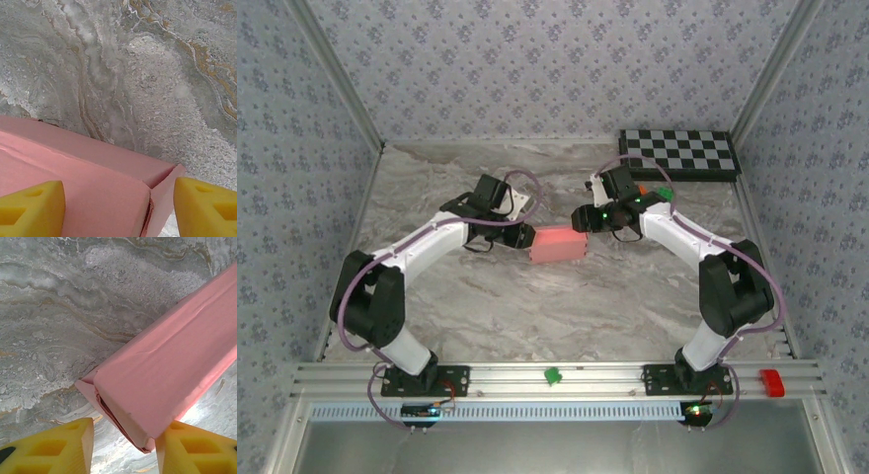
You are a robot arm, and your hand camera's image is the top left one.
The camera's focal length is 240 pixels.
Compared with the jaws, the paper box at pixel [42, 161] is off to the left.
The forward offset of the paper box at pixel [42, 161] from the gripper's fingertips along the tool axis is 2 cm.
